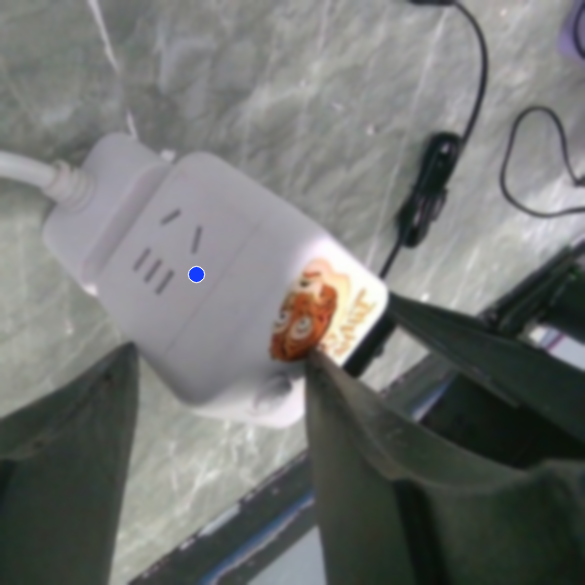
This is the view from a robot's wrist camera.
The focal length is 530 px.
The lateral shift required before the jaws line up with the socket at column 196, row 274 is 0.006 meters left.
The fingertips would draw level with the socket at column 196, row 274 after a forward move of 0.007 meters.
